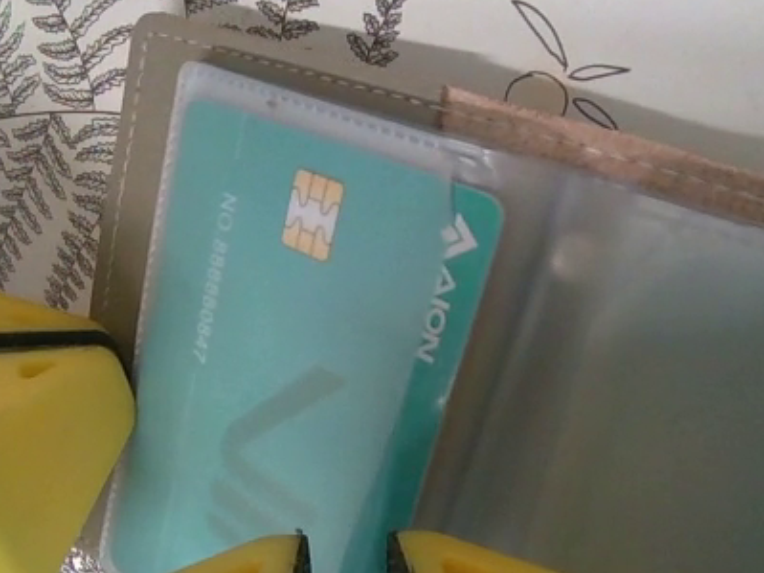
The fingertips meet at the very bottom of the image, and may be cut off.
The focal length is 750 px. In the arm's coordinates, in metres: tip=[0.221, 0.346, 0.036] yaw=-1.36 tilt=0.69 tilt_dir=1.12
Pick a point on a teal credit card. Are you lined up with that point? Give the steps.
Teal credit card: at (278, 340)
Where the gripper would land, going straight down: (383, 544)
Offset right in the picture ≈ -0.016 m
Offset up in the picture ≈ 0.027 m
Picture right, in the arm's axes = (cos(yaw), sin(yaw)) = (cos(-1.36), sin(-1.36)) = (0.209, -0.978)
Picture up, in the arm's axes = (-sin(yaw), cos(yaw)) = (0.978, 0.209)
Move = offset right × picture right + offset up × picture up = -0.016 × (0.209, -0.978) + 0.027 × (0.978, 0.209) = (0.023, 0.021) m
Goal = tip + move = (0.221, 0.346) + (0.023, 0.021) = (0.244, 0.367) m
Distance to move = √(0.023² + 0.021²) = 0.031 m
Lined up (within 0.02 m)? 0.031 ≥ 0.02, so no
